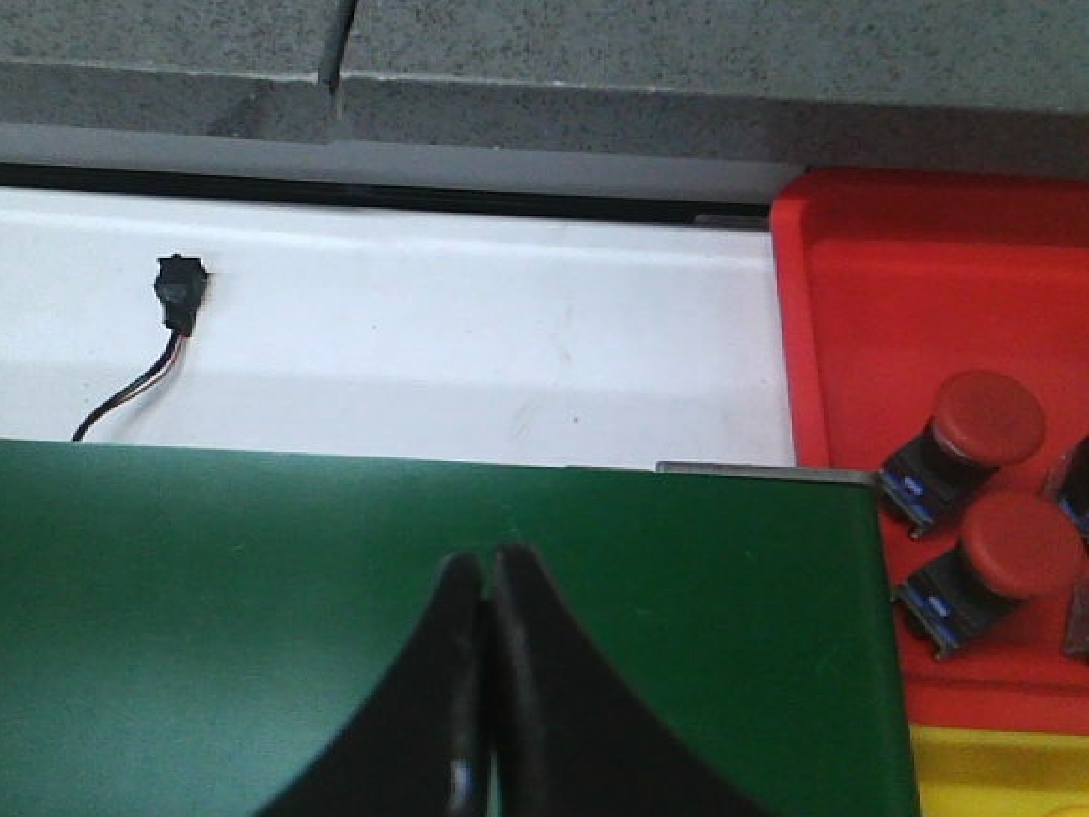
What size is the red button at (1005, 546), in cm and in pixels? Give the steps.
Physical size ~ 3.6 cm
Endpoints: (966, 556), (1074, 529)
Size in pixels = sqrt((1074 - 966)**2 + (556 - 529)**2) = 111 px
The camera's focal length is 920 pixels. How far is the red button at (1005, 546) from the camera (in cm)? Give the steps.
Distance from the camera = focal length * physical size / size in pixels = 920 * 3.6 / 111 = 29.8 cm
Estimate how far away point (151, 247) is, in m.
0.476
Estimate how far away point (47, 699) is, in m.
0.298
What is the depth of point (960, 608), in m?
0.328
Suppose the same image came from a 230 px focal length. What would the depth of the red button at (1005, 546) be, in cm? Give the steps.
Distance from the camera = focal length * physical size / size in pixels = 230 * 3.6 / 111 = 7.5 cm
